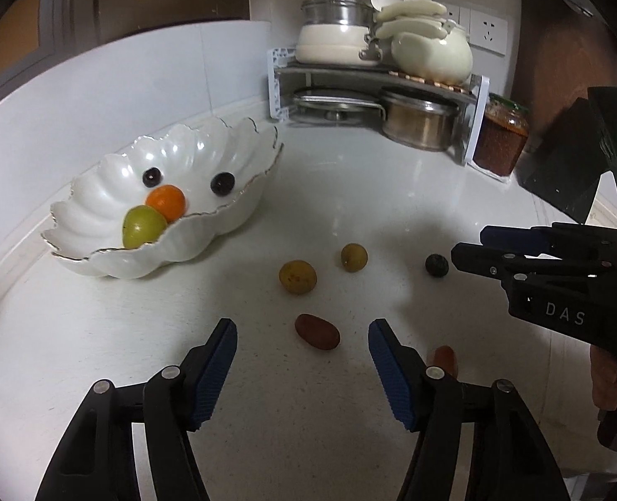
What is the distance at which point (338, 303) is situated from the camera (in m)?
0.19

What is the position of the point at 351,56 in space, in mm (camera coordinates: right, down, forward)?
(77, -340, 350)

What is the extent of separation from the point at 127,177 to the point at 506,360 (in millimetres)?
475

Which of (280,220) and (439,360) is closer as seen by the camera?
(439,360)

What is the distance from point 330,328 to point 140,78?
0.44m

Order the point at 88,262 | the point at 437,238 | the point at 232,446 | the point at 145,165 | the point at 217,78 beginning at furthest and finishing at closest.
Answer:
the point at 217,78 → the point at 145,165 → the point at 437,238 → the point at 88,262 → the point at 232,446

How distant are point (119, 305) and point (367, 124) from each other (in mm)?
552

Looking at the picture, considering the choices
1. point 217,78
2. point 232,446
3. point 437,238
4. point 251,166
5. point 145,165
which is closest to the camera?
point 232,446

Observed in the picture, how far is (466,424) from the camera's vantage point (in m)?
0.11

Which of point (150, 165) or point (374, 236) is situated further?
point (150, 165)

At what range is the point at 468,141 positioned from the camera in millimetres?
336

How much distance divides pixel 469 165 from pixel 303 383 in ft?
1.47

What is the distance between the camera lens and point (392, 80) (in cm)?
33.7

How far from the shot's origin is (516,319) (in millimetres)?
166

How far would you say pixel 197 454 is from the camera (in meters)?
0.11

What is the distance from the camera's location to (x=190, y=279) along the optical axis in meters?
0.20

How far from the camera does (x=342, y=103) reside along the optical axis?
0.40 meters

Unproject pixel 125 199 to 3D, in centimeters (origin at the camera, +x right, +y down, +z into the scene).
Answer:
(-24.9, -7.1, 28.1)

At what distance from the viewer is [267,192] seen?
297 mm

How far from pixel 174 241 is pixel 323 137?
35.9 cm

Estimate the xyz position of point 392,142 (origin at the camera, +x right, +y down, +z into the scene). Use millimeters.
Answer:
(157, -200, 428)

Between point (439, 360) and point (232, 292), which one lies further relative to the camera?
point (232, 292)

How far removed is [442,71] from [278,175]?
1.103 feet
